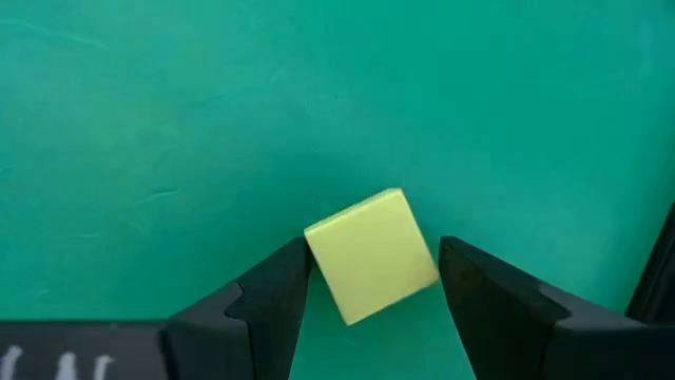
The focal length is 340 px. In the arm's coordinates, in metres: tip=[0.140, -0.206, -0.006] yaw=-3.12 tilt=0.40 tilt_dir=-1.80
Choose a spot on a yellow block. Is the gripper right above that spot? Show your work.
Yellow block: pixel (371, 255)
Where the gripper would land: (371, 251)
Offset right in the picture ≈ -0.003 m
Offset up in the picture ≈ 0.000 m
Picture right, in the arm's axes = (cos(yaw), sin(yaw)) = (cos(-3.12), sin(-3.12)) = (-1.000, -0.022)
Picture up, in the arm's axes = (-sin(yaw), cos(yaw)) = (0.022, -1.000)
Move = offset right × picture right + offset up × picture up = -0.003 × (-1.000, -0.022) + 0.000 × (0.022, -1.000) = (0.003, 0.000) m
Goal = tip + move = (0.140, -0.206) + (0.003, 0.000) = (0.143, -0.206) m
Length of the move = √(0.003² + 0.000²) = 0.003 m
Lined up (within 0.02 m)? 0.003 < 0.02, so yes
